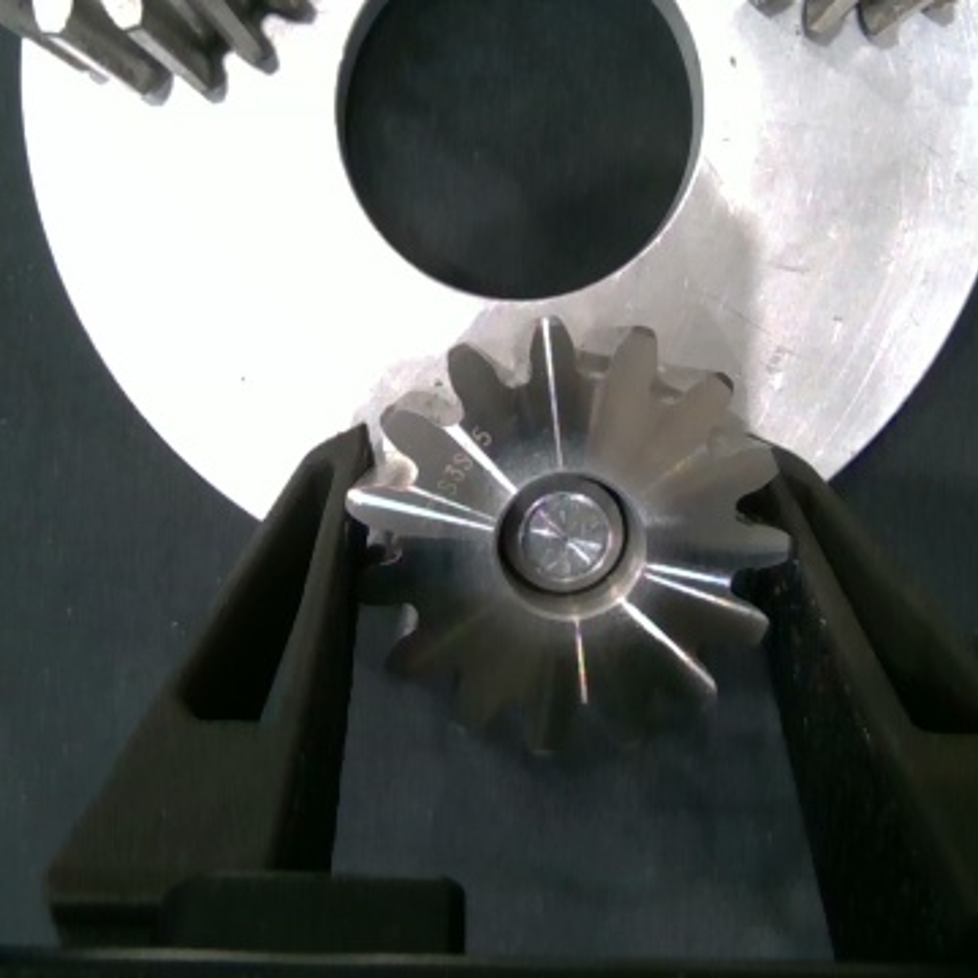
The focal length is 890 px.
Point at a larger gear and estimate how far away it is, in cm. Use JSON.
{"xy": [552, 503], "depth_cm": 9.9}
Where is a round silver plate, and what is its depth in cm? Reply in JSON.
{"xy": [270, 327], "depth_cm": 12.4}
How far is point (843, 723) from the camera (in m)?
0.084
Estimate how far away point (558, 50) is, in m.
0.126
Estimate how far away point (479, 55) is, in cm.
12.6
